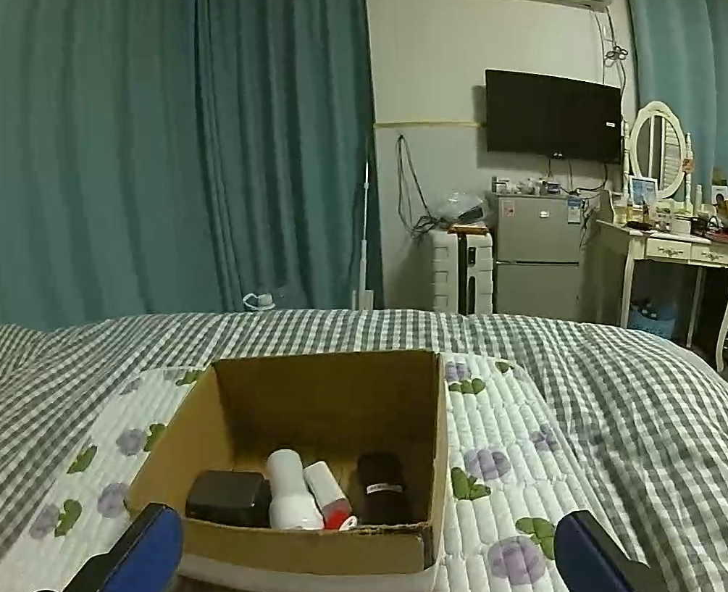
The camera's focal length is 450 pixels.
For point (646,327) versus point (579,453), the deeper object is point (646,327).
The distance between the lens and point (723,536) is 0.21 meters.
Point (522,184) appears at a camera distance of 1.98 meters.
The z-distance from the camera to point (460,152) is 2.17 meters.
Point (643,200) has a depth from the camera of 1.94 meters.
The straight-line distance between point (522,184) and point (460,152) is 0.37 meters.
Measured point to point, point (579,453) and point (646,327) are 1.87 meters apart.
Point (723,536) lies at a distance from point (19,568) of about 0.59 meters.
